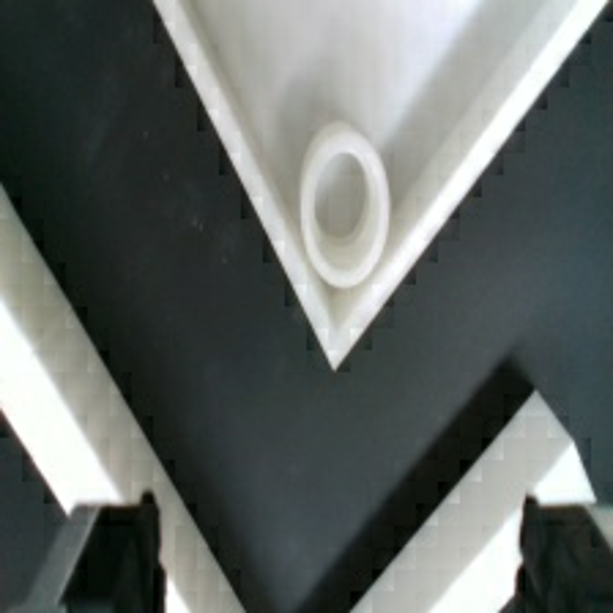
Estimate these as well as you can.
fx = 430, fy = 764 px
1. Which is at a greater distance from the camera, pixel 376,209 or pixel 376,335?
It's pixel 376,335.
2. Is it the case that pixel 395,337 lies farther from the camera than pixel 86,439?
Yes.
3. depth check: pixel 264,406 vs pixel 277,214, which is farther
Pixel 264,406 sits farther back.
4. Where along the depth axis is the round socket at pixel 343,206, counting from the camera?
Roughly 18.3 cm from the viewpoint.
